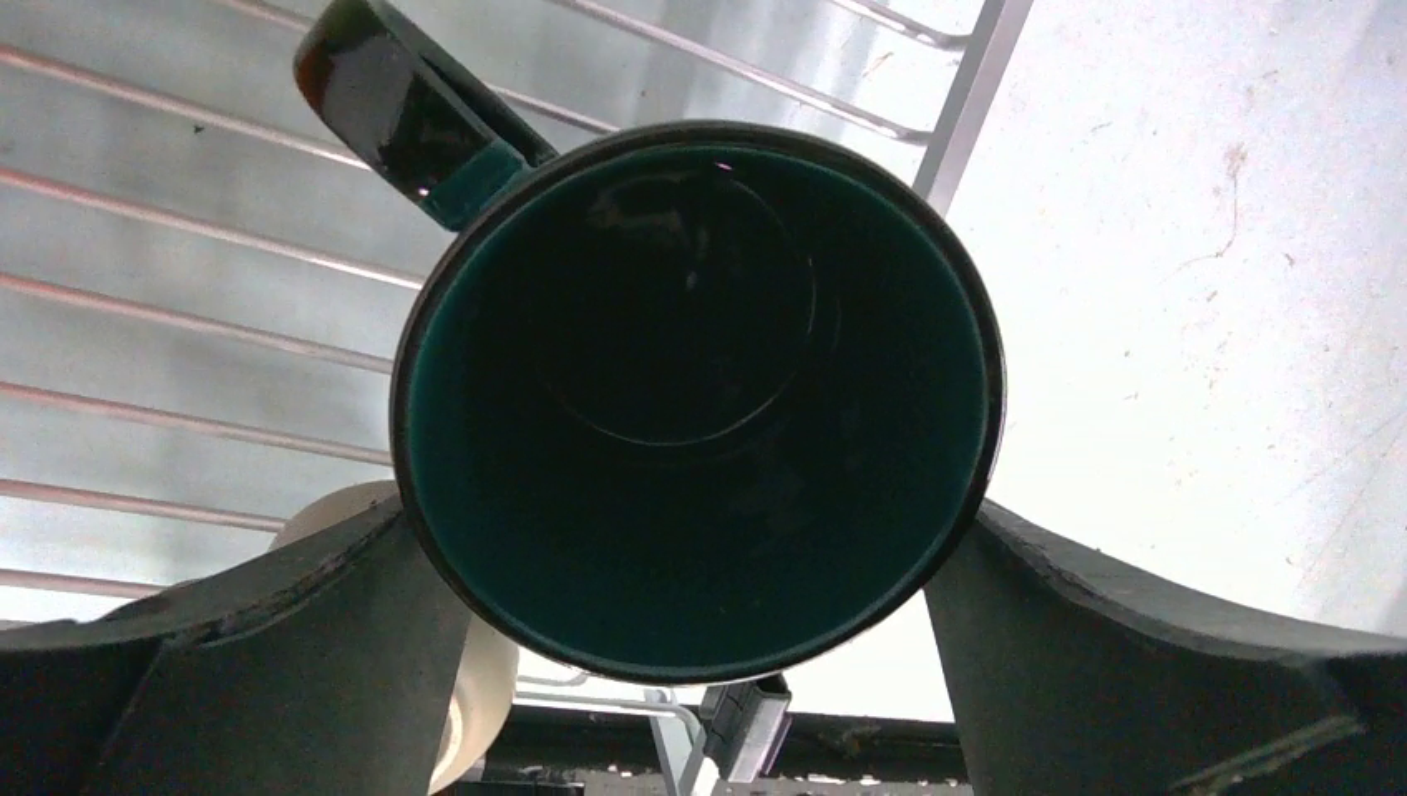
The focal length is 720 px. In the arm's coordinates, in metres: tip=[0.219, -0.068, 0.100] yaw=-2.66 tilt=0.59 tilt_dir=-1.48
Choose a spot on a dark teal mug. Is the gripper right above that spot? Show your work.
Dark teal mug: at (696, 382)
Spot straight below the gripper: (699, 485)
Offset right in the image ≈ 0.003 m
Offset up in the image ≈ 0.018 m
Image right, in the arm's axes = (cos(yaw), sin(yaw)) = (cos(-2.66), sin(-2.66)) = (-0.886, -0.463)
Image up, in the arm's axes = (-sin(yaw), cos(yaw)) = (0.463, -0.886)
Move = offset right · image right + offset up · image up = 0.003 · (-0.886, -0.463) + 0.018 · (0.463, -0.886) = (0.006, -0.017) m
Target = tip + move = (0.219, -0.068) + (0.006, -0.017) = (0.225, -0.085) m
Length of the move = √(0.006² + (-0.017)²) = 0.018 m
Lined up (within 0.02 m)? 0.018 < 0.02, so yes
